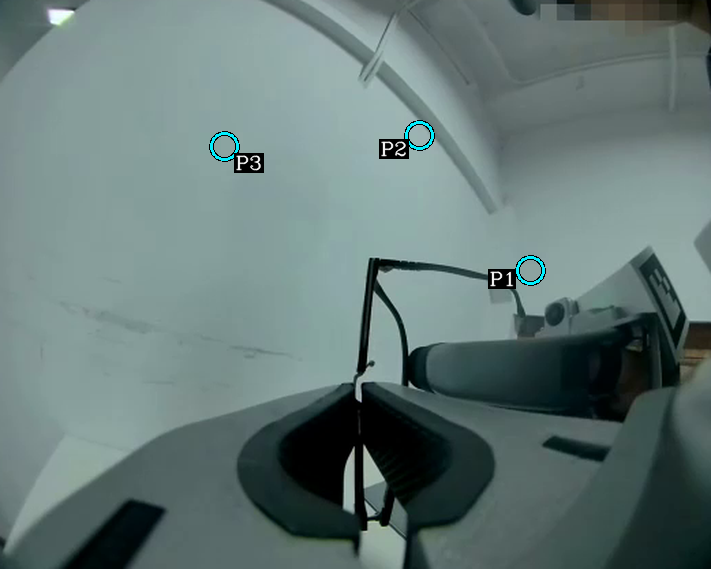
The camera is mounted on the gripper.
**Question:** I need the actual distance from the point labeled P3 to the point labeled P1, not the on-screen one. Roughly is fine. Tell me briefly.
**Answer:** Looks like 183 cm.

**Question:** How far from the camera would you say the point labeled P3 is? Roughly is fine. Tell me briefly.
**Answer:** 42 cm from the camera.

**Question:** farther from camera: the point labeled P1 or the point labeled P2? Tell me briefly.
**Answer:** The point labeled P1, I'd say.

